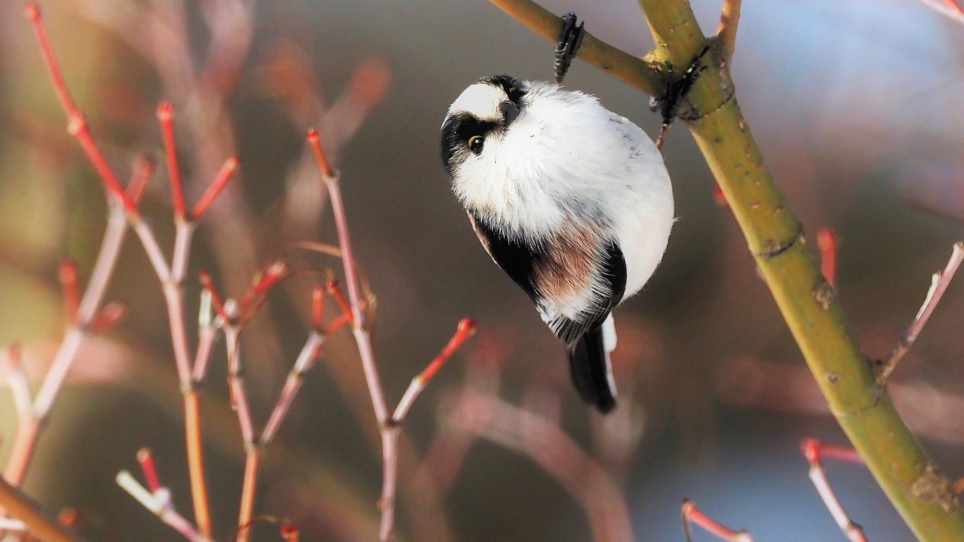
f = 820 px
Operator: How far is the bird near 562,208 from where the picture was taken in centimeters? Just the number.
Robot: 13.7
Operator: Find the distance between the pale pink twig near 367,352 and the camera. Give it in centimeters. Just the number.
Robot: 13.2
